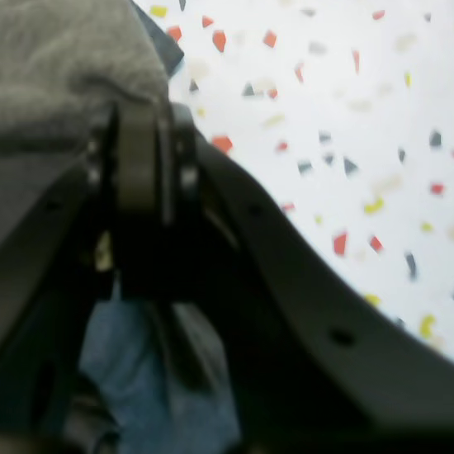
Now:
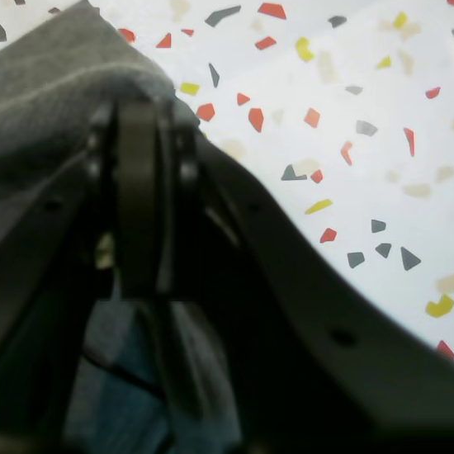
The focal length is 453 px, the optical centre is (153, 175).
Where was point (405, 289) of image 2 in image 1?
[345, 193]
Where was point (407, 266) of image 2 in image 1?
[347, 172]
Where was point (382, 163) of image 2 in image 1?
[330, 81]
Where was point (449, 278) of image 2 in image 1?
[382, 182]
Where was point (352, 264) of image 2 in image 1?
[302, 172]
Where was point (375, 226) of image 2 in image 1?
[322, 137]
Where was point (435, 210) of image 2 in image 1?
[373, 122]
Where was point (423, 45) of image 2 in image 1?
out of view
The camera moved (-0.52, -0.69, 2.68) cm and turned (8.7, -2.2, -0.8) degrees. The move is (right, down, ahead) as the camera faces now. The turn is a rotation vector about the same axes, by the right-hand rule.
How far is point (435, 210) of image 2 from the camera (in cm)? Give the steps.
In image 1: (373, 122)
Lens distortion: small
Corrected for the turn = (373, 122) rotated by (-8.7, 2.2, 0.8) degrees = (394, 194)
Disparity in x = 394 - 435 = -41 px
Pixels from centre = 394 - 153 = 241 px
Depth = (focal length * move right - pixels from centre * move ahead) / disparity = (453 * (-0.52) - 241 * 2.68) / (-41) = (-235.56 - 645.88) / (-41) = -881.44 / (-41) = 21.5 cm
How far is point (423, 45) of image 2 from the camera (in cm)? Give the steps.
In image 1: out of view, so can't triangulate
Depth by eye ≈ 22.3 cm
